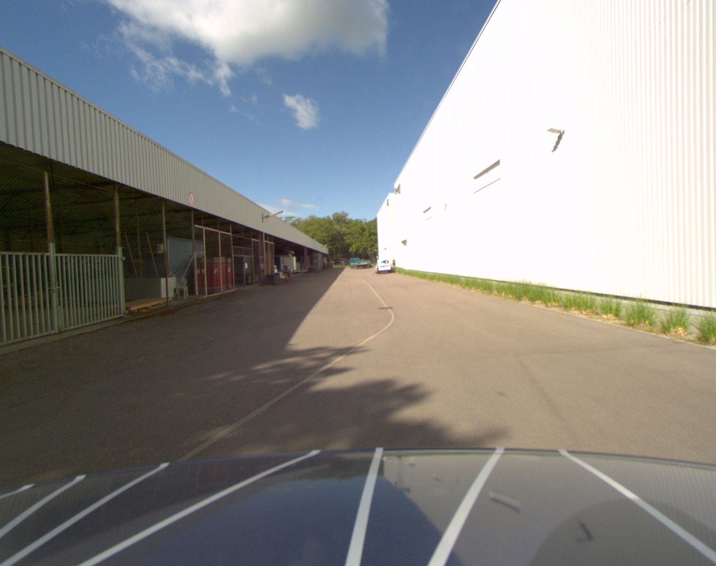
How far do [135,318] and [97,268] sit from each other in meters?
2.34

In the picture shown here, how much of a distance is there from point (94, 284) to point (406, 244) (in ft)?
158

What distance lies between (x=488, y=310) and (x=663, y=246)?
15.5 ft

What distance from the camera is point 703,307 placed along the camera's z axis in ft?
25.3

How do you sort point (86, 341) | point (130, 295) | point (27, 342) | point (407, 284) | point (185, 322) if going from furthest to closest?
1. point (407, 284)
2. point (130, 295)
3. point (185, 322)
4. point (86, 341)
5. point (27, 342)

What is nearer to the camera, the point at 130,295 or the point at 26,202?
the point at 130,295

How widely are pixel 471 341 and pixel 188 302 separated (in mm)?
12794

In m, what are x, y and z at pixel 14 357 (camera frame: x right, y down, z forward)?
(-6.34, 1.36, 7.15)

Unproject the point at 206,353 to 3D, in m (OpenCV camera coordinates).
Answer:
(-2.89, 1.35, 7.18)

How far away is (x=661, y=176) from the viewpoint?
8.49m

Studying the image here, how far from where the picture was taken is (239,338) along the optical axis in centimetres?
843

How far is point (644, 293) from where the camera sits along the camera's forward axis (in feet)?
30.7

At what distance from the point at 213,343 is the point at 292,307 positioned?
5.90 m

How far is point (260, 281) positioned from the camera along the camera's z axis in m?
27.0

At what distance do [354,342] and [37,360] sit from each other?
580 centimetres

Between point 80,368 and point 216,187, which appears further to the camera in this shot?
point 216,187

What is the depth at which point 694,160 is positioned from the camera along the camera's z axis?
7.61 meters

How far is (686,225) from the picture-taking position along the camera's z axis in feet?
26.0

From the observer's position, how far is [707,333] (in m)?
5.26

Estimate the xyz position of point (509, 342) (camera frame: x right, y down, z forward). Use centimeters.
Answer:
(305, 118, 697)

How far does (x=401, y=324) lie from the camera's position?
9.89 m

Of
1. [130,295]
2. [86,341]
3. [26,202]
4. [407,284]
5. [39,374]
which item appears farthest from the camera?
[407,284]

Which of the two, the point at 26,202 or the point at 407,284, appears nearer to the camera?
the point at 26,202
